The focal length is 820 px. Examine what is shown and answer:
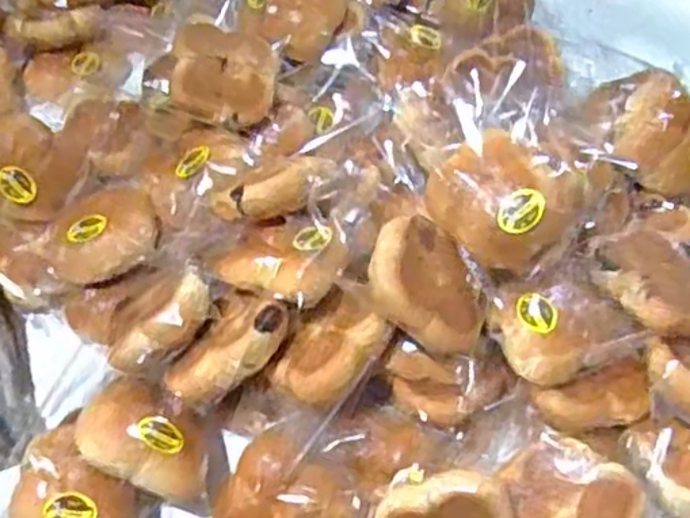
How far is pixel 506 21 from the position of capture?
0.980m

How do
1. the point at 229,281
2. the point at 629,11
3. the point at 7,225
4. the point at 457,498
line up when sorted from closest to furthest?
the point at 457,498 < the point at 229,281 < the point at 7,225 < the point at 629,11

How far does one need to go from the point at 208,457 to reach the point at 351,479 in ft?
0.403

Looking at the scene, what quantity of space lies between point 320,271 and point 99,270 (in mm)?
230

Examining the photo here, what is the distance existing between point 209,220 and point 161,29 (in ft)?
0.963

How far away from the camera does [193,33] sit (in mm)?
797

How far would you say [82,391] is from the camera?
0.714m

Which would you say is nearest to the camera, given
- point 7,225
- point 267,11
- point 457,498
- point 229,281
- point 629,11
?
point 457,498

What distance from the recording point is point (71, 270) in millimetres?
780

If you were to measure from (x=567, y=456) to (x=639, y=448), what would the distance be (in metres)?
0.063

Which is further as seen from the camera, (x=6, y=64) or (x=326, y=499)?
(x=6, y=64)

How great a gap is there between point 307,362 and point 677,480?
318mm

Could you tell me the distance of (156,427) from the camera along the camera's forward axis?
2.149ft

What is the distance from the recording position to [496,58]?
3.084 ft

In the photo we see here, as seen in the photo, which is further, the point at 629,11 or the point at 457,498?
the point at 629,11

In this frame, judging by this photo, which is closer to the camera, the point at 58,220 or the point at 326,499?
the point at 326,499

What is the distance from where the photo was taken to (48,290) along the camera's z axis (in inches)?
30.80

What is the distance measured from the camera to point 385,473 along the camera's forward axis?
0.698 meters

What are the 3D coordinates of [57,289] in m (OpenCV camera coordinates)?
(-0.277, 0.029, 0.784)

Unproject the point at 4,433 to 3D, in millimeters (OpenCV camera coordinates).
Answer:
(-295, 151, 702)

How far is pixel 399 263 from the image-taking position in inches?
25.86

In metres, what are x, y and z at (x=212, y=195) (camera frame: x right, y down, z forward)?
(-0.126, -0.060, 0.778)

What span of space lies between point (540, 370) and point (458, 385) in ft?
0.220
